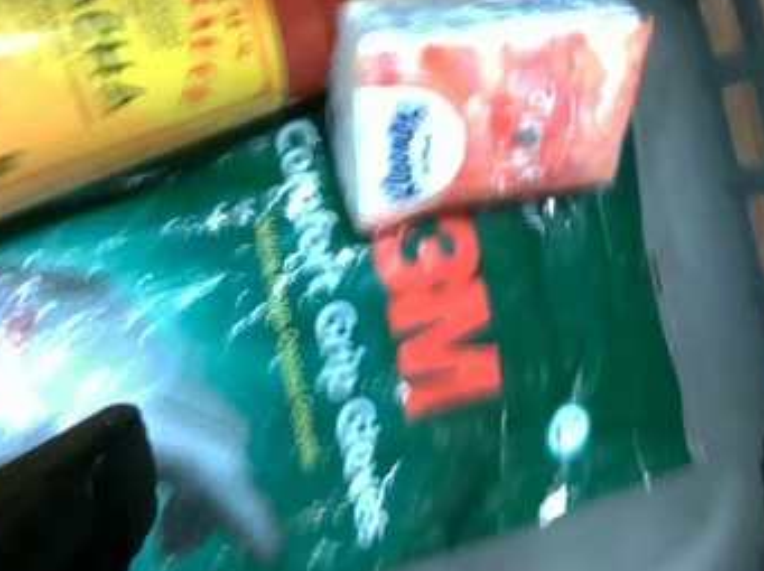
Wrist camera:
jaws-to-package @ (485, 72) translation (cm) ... right by 0.4, up by 2.4, forward by 8.7
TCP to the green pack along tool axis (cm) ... 8.9
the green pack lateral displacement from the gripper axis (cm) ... left by 0.9
